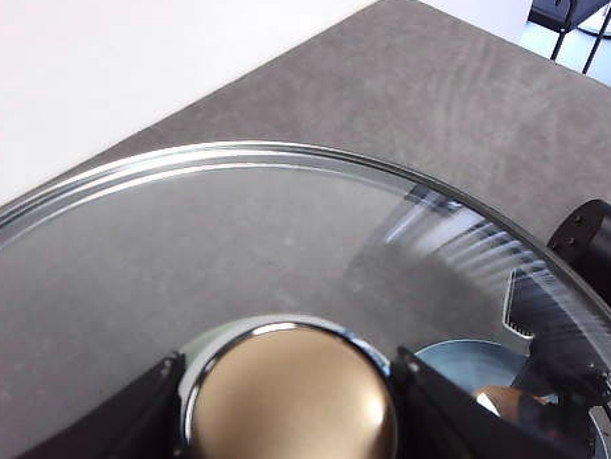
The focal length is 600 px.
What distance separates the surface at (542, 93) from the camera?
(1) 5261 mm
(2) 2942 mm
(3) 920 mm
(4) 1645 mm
3
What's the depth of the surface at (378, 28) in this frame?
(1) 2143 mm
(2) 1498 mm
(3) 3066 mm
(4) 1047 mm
4
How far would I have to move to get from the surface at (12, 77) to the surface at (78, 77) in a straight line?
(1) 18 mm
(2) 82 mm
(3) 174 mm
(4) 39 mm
2
